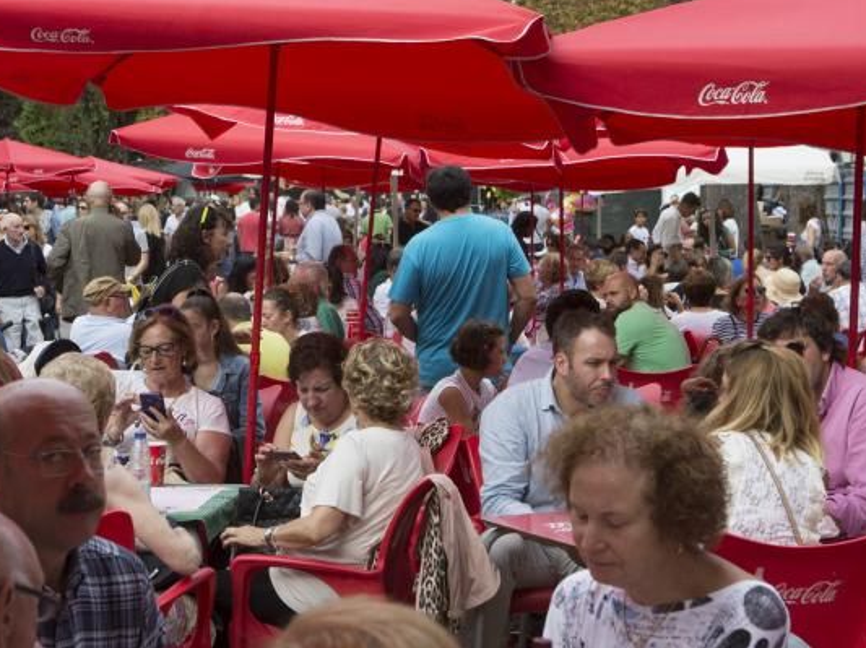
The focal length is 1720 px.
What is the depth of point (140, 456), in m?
6.973
